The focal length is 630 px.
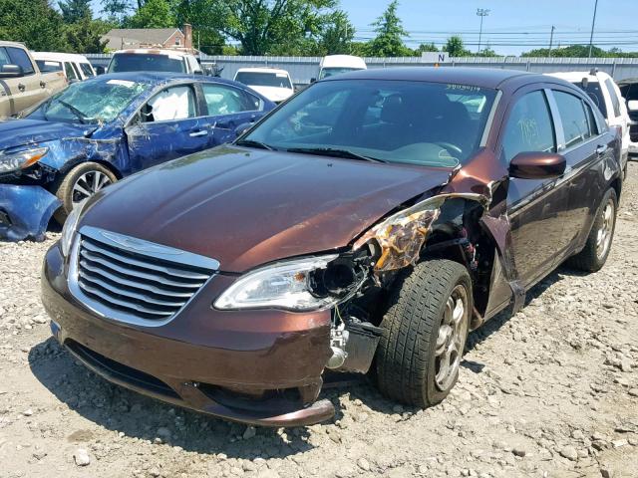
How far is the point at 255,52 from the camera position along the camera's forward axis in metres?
54.8

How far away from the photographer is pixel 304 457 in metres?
2.90

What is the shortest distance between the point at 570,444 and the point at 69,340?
8.31 ft

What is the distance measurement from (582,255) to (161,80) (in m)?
4.86

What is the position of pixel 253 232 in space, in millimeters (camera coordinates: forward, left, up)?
(2811, 290, 29)

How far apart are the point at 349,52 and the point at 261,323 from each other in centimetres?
5773

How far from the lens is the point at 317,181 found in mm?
3314

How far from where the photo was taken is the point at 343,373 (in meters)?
3.03

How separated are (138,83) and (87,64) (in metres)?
12.0

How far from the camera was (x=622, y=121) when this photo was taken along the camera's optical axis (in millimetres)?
9898

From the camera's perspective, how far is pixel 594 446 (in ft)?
10.3

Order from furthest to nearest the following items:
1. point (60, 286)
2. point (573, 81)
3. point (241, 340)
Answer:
point (573, 81) → point (60, 286) → point (241, 340)

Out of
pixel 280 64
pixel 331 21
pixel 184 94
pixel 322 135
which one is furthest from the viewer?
pixel 331 21

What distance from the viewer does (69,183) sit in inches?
243

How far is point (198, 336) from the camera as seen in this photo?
2.59 metres

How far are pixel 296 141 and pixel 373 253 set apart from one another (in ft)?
4.83

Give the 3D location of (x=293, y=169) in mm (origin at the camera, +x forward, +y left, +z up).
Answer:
(3535, 142, 387)

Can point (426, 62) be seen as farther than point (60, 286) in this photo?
Yes

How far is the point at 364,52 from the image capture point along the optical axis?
59.5 meters

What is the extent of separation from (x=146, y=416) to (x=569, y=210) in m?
3.36

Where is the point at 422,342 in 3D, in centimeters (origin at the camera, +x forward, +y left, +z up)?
(306, -50, -50)

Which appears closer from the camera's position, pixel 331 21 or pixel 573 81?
pixel 573 81
